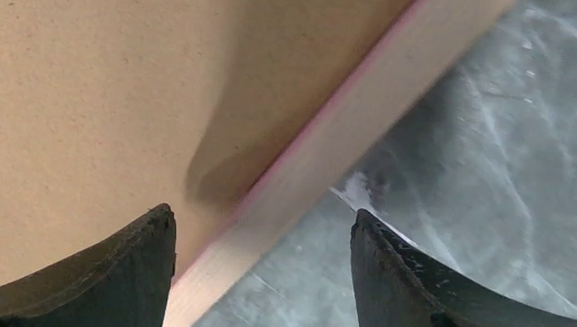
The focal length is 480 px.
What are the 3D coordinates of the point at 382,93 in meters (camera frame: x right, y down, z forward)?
(0.027, -0.020, 0.136)

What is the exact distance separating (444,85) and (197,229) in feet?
0.32

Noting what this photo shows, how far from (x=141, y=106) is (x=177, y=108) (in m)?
0.01

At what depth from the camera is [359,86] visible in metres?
0.14

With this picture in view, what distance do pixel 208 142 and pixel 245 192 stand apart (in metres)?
0.02

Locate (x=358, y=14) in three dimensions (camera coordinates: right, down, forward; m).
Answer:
(0.019, -0.040, 0.127)

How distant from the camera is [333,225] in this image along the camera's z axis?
16.6 cm

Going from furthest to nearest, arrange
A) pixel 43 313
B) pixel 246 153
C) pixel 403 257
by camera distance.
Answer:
pixel 246 153 > pixel 403 257 > pixel 43 313

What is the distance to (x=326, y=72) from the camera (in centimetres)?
13.6

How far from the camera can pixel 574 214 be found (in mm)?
147

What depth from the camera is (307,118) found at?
0.14 metres

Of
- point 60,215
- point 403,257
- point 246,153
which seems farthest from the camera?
point 60,215

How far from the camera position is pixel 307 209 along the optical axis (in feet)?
0.53

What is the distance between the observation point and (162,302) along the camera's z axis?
131 mm

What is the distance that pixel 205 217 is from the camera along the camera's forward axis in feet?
0.55

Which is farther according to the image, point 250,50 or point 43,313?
point 250,50

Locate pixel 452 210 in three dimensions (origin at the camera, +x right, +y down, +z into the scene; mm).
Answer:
(53, 15, 154)

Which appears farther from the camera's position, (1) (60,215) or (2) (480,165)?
(1) (60,215)

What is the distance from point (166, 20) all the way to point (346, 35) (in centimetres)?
5.1

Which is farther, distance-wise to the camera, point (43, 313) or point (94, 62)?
point (94, 62)

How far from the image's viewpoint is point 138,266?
0.11 metres

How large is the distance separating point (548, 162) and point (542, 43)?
36mm

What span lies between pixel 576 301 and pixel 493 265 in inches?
1.22
